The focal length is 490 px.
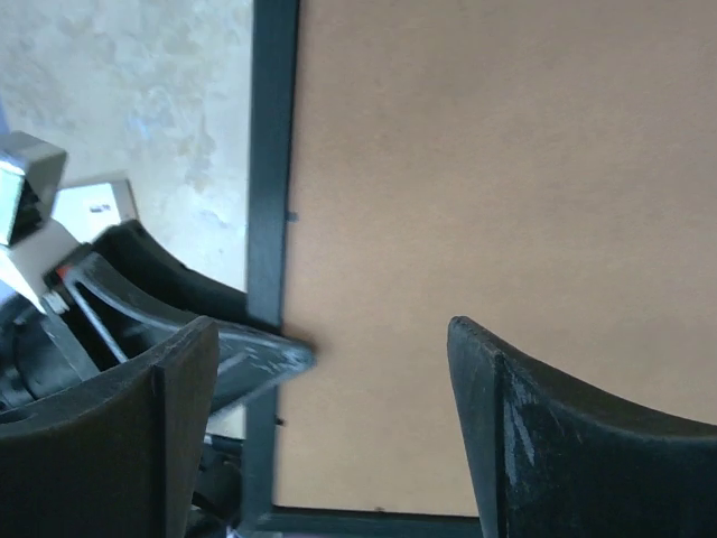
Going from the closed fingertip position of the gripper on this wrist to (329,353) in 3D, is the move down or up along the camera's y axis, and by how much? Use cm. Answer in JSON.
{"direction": "down", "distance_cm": 2.9}

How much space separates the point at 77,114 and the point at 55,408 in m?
0.53

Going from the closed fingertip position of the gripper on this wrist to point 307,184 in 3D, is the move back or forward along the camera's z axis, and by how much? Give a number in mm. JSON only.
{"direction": "forward", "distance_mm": 88}

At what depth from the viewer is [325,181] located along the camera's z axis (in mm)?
236

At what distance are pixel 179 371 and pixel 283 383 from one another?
0.17 metres

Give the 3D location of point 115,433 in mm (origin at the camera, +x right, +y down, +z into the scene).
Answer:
(-40, 27, 78)

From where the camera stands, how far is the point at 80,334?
8.70 inches

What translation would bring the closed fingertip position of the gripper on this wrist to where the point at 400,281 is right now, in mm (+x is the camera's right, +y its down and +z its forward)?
(30, -11, 108)

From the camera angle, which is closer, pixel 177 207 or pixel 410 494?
pixel 410 494

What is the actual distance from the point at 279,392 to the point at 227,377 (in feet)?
0.12

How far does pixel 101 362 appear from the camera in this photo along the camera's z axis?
0.23 m

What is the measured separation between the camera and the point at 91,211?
1.692 feet

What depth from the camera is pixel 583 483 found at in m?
0.07

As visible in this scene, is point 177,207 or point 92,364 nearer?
point 92,364

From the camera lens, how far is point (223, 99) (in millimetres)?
422

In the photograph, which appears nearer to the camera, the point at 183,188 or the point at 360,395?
the point at 360,395

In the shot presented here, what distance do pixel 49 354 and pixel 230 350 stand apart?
8.8 centimetres

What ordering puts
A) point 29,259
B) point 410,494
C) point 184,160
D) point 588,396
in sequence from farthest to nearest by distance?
point 184,160, point 410,494, point 29,259, point 588,396

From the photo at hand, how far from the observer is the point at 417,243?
0.821 feet

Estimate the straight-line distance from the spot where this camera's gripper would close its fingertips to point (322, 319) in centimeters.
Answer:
11.4

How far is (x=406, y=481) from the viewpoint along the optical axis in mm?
305

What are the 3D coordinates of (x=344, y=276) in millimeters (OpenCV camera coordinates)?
(-8, 4, 254)

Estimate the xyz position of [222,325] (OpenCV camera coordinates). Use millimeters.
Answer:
(-69, 29, 243)

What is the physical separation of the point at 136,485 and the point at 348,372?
192mm

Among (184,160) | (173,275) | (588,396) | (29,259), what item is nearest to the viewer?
(588,396)

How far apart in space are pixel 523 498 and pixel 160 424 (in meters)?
0.07

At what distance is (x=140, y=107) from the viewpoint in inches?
18.23
